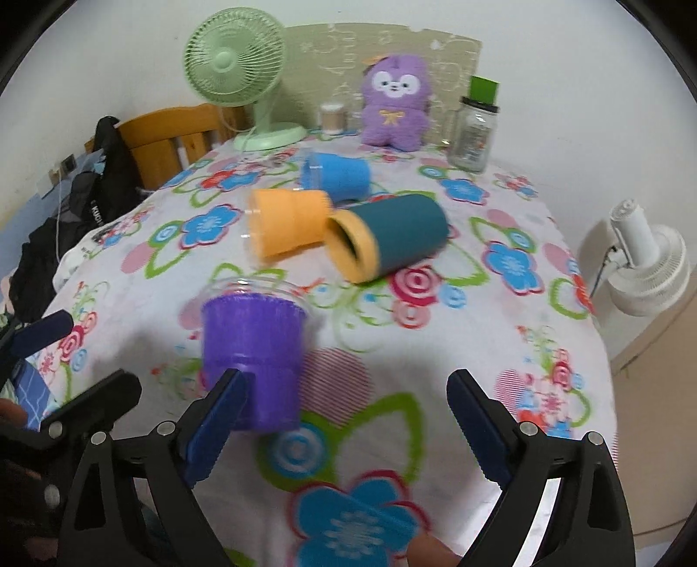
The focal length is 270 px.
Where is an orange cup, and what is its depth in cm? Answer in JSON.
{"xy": [286, 219], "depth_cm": 21.9}
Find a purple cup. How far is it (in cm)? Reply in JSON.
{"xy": [252, 333], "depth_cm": 13.5}
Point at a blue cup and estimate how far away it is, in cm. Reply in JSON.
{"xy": [342, 178], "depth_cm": 28.1}
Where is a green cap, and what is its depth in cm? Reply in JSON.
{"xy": [482, 89], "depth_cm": 30.3}
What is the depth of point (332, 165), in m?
0.271
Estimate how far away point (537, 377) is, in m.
0.175
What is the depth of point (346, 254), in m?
0.252
